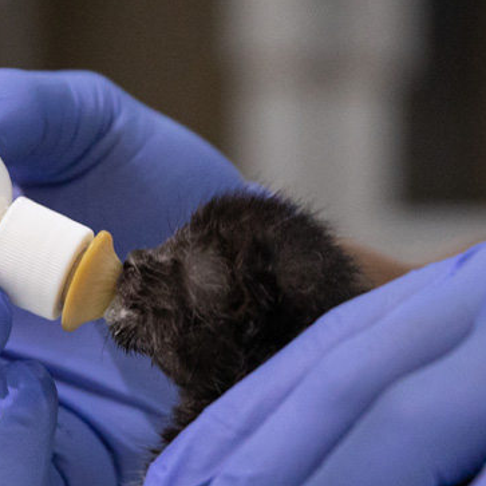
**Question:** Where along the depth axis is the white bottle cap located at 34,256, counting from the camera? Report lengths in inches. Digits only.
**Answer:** 17.2

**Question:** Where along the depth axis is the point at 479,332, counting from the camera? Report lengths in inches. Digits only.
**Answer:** 16.5

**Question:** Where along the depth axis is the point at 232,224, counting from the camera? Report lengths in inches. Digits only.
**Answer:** 17.9

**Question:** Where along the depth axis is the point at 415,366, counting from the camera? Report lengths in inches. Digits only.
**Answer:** 16.6

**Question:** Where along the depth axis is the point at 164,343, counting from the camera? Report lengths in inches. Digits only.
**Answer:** 17.9

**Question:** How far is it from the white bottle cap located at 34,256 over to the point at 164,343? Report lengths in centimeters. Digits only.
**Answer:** 3.7

